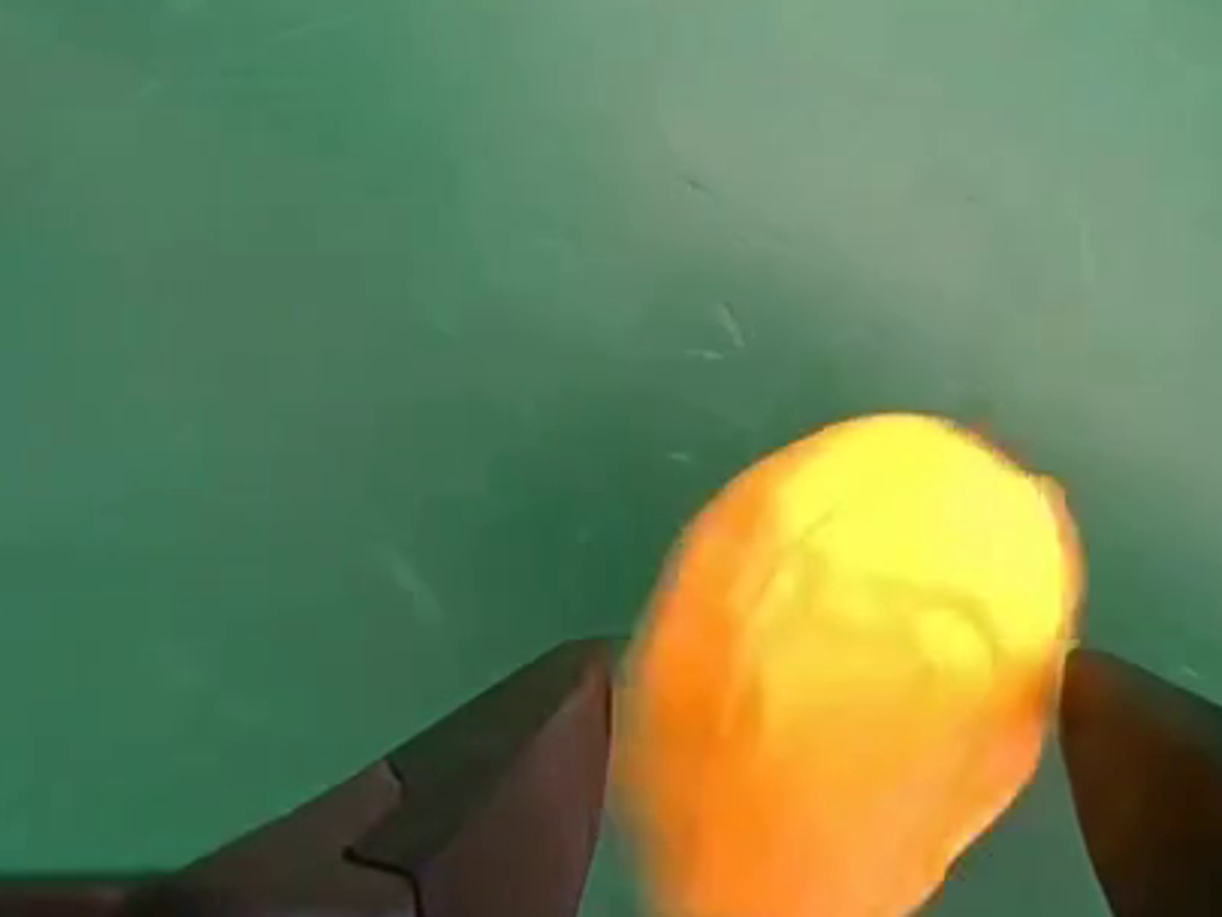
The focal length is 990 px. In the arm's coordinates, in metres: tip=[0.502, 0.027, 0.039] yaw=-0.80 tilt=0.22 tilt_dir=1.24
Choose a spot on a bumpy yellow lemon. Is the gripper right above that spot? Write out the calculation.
Bumpy yellow lemon: at (855, 631)
Where the gripper would land: (851, 679)
Offset right in the image ≈ 0.001 m
Offset up in the image ≈ 0.005 m
Image right, in the arm's axes = (cos(yaw), sin(yaw)) = (cos(-0.80), sin(-0.80)) = (0.697, -0.717)
Image up, in the arm's axes = (-sin(yaw), cos(yaw)) = (0.717, 0.697)
Move = offset right × image right + offset up × image up = 0.001 × (0.697, -0.717) + 0.005 × (0.717, 0.697) = (0.004, 0.003) m
Goal = tip + move = (0.502, 0.027) + (0.004, 0.003) = (0.506, 0.030) m
Distance to move = √(0.004² + 0.003²) = 0.005 m
Lined up (within 0.02 m)? 0.005 < 0.02, so yes
